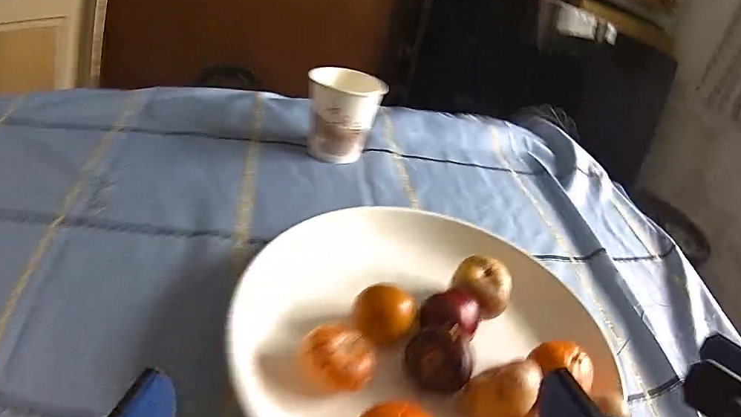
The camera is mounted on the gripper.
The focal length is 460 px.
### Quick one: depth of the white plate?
Looks like 29.1cm.

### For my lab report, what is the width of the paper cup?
Looks like 6.6cm.

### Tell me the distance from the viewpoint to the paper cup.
The depth is 43.2cm.

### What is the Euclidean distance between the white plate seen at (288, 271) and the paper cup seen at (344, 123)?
About 19.9cm.

